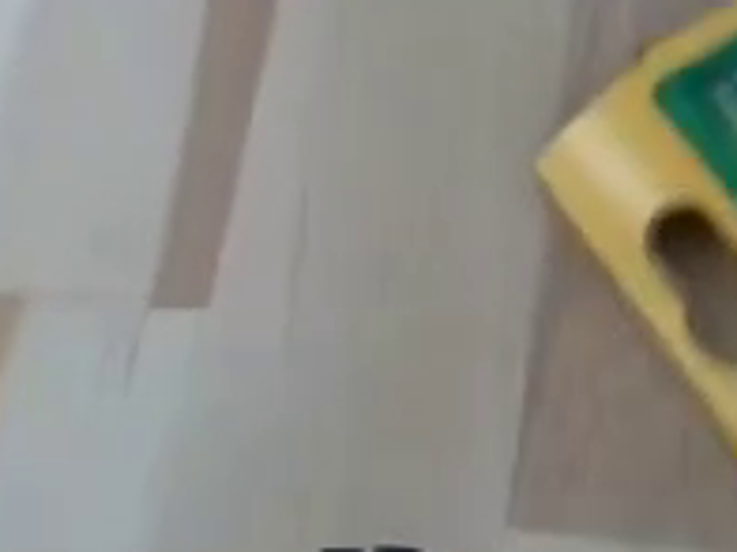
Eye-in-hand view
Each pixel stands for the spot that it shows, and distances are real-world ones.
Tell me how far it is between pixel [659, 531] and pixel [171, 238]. 7.7 cm.
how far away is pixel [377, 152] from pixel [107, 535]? 6.4 cm.
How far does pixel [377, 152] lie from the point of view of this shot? 17.3 cm.
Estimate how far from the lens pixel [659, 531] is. 14.1 cm.
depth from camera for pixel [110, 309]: 16.9 cm.
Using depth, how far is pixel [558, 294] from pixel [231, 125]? 5.5 cm.
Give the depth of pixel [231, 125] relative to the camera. 18.0 cm.
